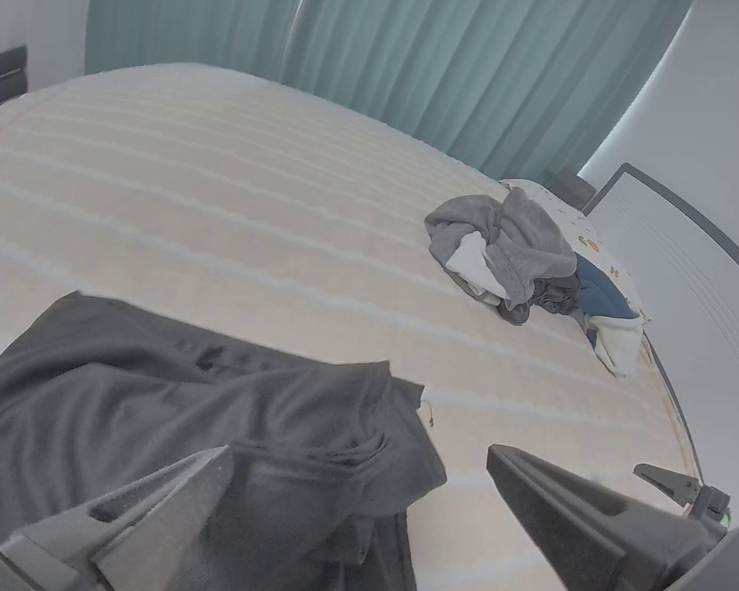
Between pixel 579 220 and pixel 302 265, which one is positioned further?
pixel 579 220

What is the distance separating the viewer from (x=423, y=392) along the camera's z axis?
23.7 centimetres

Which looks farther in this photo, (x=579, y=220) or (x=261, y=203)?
(x=579, y=220)

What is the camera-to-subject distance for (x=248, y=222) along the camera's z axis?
0.966 feet

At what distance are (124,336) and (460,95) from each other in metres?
1.61

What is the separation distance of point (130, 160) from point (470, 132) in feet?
4.97

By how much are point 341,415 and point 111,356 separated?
6.30 inches

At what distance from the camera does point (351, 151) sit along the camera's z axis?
605mm

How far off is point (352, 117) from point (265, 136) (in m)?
0.56

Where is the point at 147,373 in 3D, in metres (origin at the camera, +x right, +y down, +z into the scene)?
(-0.142, 0.048, 0.142)

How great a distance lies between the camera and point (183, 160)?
332mm

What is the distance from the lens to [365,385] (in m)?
0.19

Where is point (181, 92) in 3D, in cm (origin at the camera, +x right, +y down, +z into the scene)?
(-48.9, -55.3, 55.2)

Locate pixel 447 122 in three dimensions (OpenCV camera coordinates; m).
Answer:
(0.410, -0.911, 1.310)

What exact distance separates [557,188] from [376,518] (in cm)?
178.0

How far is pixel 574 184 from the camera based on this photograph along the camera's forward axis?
4.058 feet

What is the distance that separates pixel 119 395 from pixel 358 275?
0.798ft

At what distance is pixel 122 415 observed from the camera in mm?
111

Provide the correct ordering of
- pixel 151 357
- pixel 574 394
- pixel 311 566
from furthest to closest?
pixel 574 394, pixel 151 357, pixel 311 566

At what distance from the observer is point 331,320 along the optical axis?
0.821ft

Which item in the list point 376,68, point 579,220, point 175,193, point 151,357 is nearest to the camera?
point 151,357

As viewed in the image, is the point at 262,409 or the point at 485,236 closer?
the point at 262,409

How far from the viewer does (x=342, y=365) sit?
19.9cm
